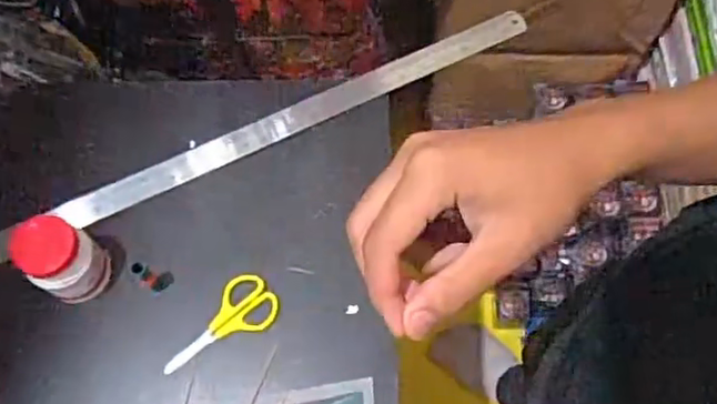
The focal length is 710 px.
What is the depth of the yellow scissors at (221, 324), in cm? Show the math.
Edges: (165, 364), (279, 311)
Actual size parallel to the image plane ≈ 11.4 cm
Size in pixels = √((279 − 165)² + (364 − 311)²) = 126 px
Distance = focal length × actual size / size in pixels = 710 × 11.4 / 126 = 64.2 cm
